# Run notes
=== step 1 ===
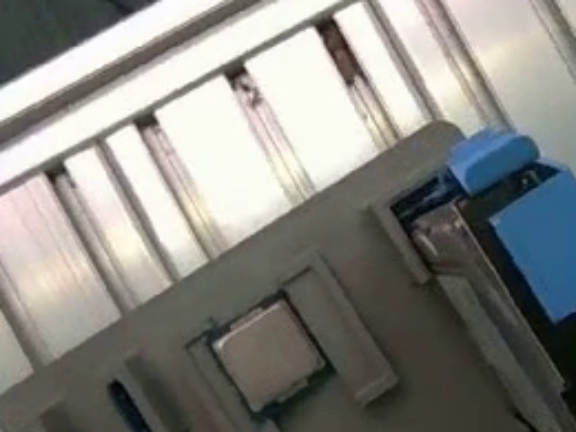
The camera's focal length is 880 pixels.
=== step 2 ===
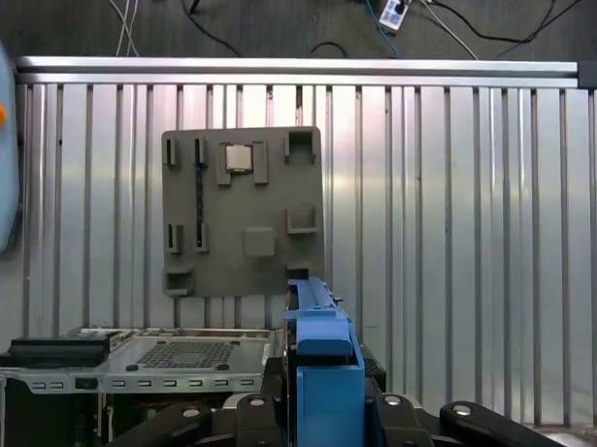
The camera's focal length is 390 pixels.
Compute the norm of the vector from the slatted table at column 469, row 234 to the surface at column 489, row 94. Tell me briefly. Best guess: 19.3 cm.
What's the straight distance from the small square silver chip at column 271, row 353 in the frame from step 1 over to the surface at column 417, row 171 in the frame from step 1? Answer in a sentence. My estimate is 8.7 cm.
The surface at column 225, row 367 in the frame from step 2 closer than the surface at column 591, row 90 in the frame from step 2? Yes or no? yes
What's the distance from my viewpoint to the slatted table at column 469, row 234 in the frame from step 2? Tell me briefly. 51.8 cm from the camera.
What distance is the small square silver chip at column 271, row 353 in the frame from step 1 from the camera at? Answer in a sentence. The camera is 32.4 cm from the small square silver chip at column 271, row 353 in the frame from step 1.
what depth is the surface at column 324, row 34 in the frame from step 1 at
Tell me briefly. Close to 35.1 cm.
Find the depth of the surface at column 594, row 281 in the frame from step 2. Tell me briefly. Somewhere near 52.0 cm.
